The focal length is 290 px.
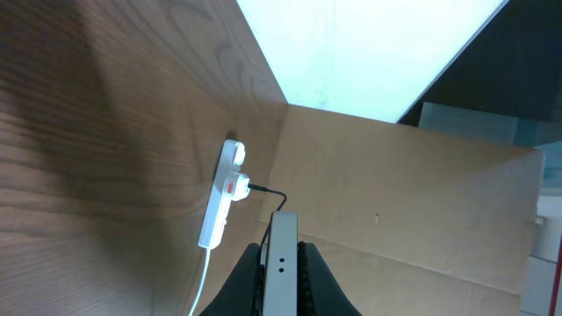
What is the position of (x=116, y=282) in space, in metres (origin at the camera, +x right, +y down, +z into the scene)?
(-0.194, 0.144, 0.327)

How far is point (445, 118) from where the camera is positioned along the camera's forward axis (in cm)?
88.0

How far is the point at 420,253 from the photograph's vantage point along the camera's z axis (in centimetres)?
81.3

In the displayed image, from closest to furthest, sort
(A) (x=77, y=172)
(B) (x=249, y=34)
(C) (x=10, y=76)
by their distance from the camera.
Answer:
(C) (x=10, y=76) → (A) (x=77, y=172) → (B) (x=249, y=34)

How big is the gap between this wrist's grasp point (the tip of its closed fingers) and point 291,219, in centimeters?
1.4

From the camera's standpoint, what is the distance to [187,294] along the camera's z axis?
52.9 cm

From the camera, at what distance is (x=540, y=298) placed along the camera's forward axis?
87.83 inches

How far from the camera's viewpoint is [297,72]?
0.692m

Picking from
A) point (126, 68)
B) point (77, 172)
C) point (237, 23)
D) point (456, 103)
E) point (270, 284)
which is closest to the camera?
point (270, 284)

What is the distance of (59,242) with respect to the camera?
24.2cm

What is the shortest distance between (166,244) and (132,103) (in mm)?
225

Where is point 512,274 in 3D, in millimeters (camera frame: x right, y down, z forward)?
(612, 310, 754)

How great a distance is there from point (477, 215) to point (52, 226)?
0.932 m

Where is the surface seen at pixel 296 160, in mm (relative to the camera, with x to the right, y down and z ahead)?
(42, 6, 937)

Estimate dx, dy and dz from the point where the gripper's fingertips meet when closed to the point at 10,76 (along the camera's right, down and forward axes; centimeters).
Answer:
(-17.3, -8.6, 8.5)

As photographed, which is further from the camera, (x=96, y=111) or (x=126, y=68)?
(x=126, y=68)

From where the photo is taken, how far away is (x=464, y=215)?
2.631 ft

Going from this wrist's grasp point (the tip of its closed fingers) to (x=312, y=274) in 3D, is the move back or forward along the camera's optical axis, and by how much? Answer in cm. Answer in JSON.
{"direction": "back", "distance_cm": 2.5}

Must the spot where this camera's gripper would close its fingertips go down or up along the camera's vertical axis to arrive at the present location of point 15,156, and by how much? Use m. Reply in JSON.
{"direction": "up", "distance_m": 0.035}

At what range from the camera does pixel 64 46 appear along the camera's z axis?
208 millimetres

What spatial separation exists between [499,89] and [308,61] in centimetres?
50.2

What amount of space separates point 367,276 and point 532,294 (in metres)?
2.404

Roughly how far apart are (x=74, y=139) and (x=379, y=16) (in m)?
0.397

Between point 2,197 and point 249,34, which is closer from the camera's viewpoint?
point 2,197

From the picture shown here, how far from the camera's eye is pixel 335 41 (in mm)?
507

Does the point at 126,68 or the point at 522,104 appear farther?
the point at 522,104

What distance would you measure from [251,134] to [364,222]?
1.459ft
